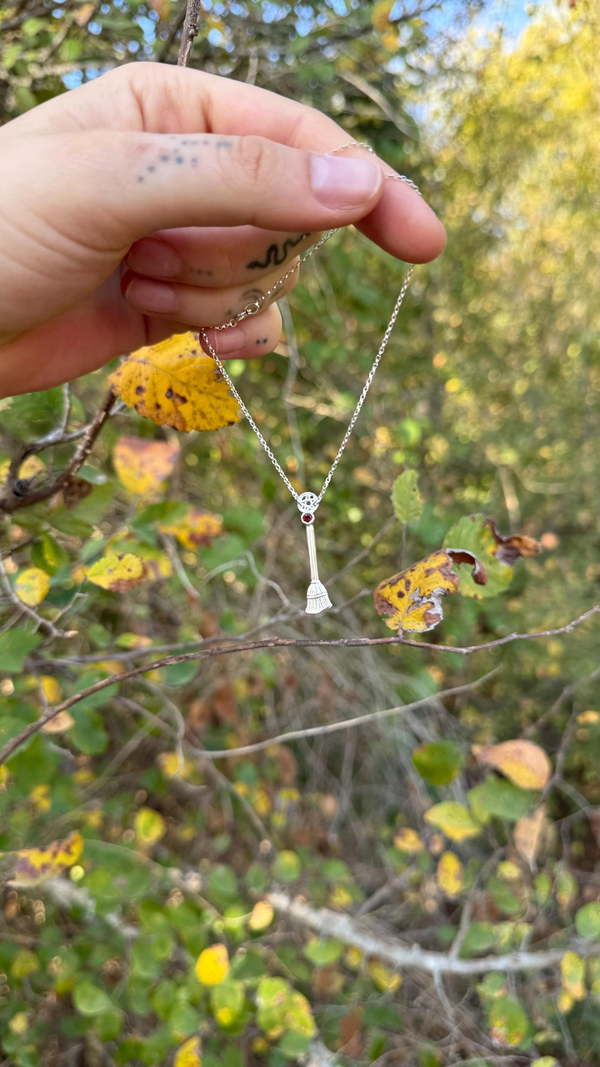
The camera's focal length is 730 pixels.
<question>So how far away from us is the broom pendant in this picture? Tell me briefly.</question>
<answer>Approximately 150 mm.</answer>
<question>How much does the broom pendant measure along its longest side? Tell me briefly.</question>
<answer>It measures roughly 25 mm.</answer>
